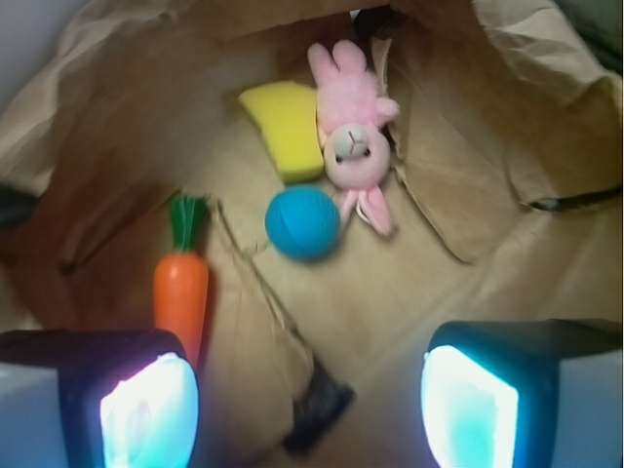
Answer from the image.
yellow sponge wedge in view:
Yes.
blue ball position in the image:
(304,223)
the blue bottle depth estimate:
Not visible.
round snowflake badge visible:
No.
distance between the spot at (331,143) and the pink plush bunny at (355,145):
0.016 metres.
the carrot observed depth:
0.173 metres.
